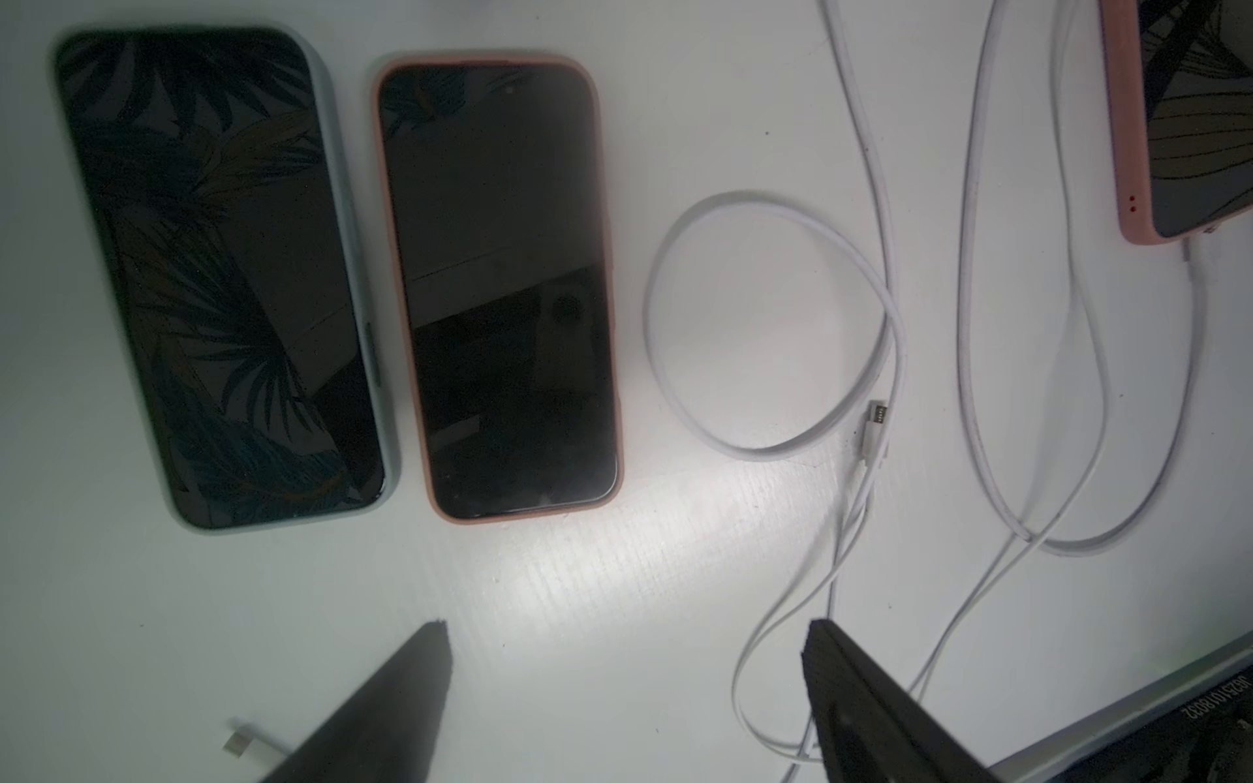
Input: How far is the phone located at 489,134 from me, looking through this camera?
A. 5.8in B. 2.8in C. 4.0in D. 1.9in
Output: A.
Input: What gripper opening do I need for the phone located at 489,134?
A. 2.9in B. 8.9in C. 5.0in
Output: A.
